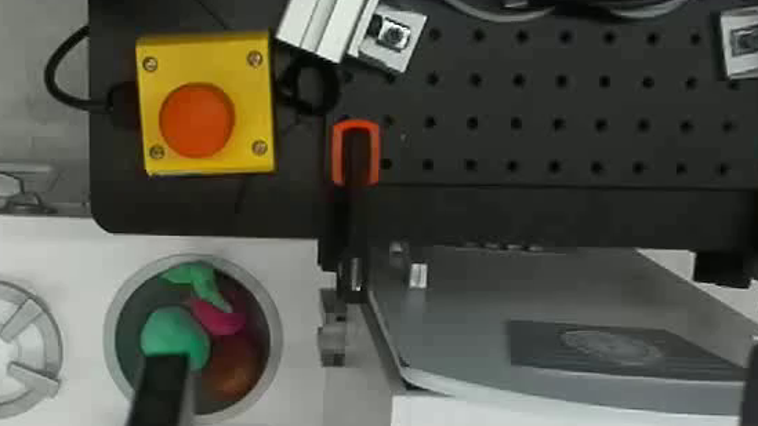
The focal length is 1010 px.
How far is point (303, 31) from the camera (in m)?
0.556
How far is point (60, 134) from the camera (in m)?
1.357
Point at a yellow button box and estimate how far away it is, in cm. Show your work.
Pixel: (203, 108)
Opposite edges: (139, 108), (272, 101)
Span in pixels = sqrt((272 - 139)^2 + (108 - 101)^2) = 133 px
Physical span ≈ 7.3 cm
Distance = focal length * physical span / span in pixels = 1010 * 7.3 / 133 = 55.4 cm
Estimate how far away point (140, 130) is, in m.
0.606
